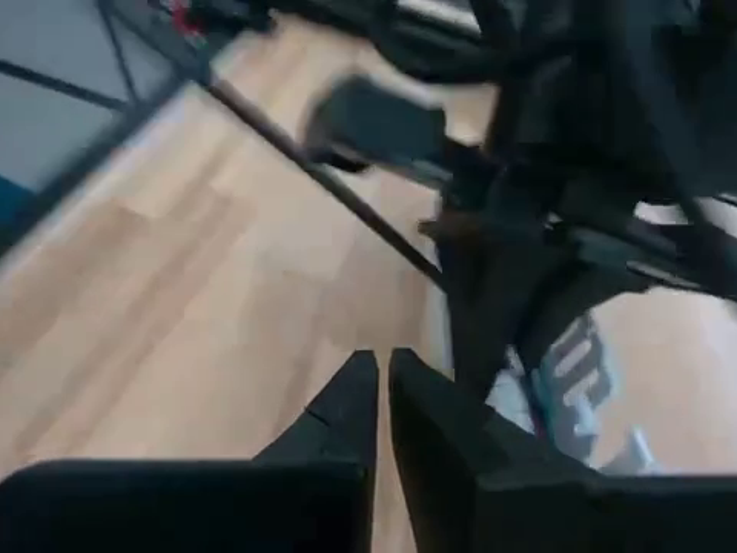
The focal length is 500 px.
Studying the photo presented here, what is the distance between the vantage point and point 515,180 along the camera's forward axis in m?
0.178

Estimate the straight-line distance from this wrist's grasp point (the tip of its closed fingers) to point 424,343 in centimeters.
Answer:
13.6

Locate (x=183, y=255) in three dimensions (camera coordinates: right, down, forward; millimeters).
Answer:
(-90, -10, 237)

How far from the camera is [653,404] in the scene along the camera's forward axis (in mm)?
258

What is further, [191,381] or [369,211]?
[369,211]

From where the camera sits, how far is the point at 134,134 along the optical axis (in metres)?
0.288

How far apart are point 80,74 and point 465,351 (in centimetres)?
176.3

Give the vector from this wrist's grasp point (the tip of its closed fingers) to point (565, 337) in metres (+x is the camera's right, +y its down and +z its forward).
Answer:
(0.072, 0.004, 0.086)

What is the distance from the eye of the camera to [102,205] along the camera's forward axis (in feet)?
0.799

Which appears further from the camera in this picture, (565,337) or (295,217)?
(295,217)

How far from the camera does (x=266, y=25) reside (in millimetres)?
430

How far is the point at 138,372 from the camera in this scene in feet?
0.625

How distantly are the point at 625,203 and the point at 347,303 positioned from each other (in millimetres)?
131

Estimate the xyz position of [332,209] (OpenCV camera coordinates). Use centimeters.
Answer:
(-2.2, -3.9, 29.1)

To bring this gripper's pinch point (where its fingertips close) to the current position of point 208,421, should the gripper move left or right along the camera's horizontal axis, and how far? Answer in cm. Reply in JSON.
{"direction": "left", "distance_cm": 6.4}

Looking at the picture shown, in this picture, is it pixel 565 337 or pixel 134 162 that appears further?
pixel 134 162

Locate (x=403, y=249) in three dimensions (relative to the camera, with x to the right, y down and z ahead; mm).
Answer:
(19, -15, 282)

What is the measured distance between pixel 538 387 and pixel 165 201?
0.202m

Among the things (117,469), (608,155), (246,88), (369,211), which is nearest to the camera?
(117,469)

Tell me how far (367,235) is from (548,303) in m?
0.120

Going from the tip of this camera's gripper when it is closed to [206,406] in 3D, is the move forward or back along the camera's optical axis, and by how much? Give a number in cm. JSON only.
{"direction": "forward", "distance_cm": 8.0}

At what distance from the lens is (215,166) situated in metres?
0.289

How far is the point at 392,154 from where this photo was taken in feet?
0.563

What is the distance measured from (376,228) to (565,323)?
127 millimetres

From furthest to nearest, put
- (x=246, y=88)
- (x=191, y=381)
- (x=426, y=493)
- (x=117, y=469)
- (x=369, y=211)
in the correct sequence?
(x=246, y=88) → (x=369, y=211) → (x=191, y=381) → (x=426, y=493) → (x=117, y=469)

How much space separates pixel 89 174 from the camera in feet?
0.839
